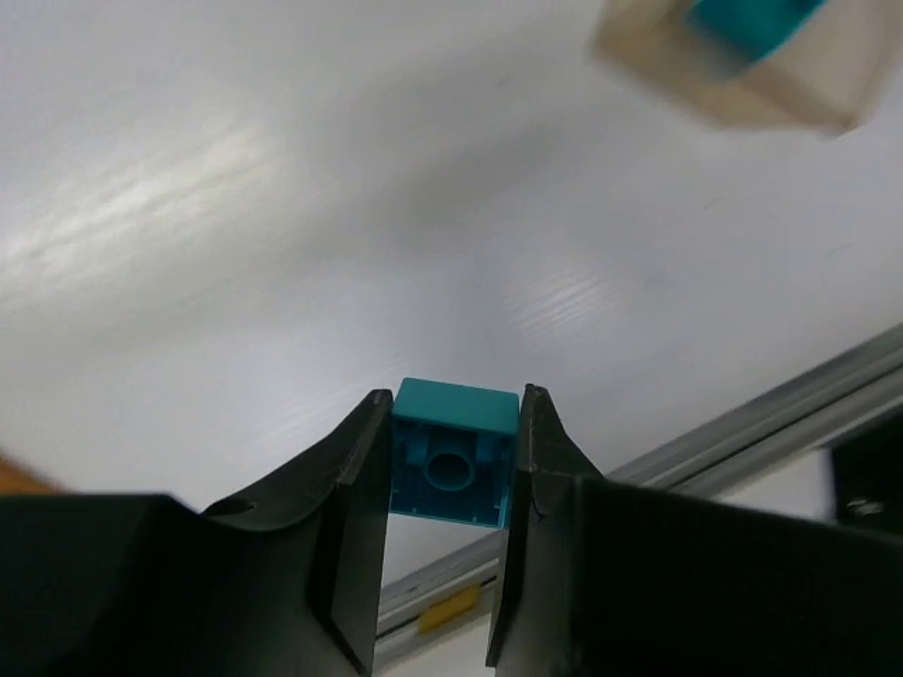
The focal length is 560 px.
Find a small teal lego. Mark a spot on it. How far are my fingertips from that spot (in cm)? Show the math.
Where the fingertips would meet: at (428, 405), depth ≈ 14.9 cm
Small teal lego: at (453, 430), depth ≈ 12.9 cm
Ahead = object depth − fingertip depth = 12.9 − 14.9 = -2.0 cm
Right of the fingertips ≈ 0.7 cm
Down from the fingertips ≈ 0.4 cm
Straight-line distance = √(ahead² + right² + down²) = √((-2.0)² + 0.7² + 0.4²) = 2.2 cm
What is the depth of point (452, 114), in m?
0.214
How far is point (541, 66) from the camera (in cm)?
21.6
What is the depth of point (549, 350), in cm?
25.6
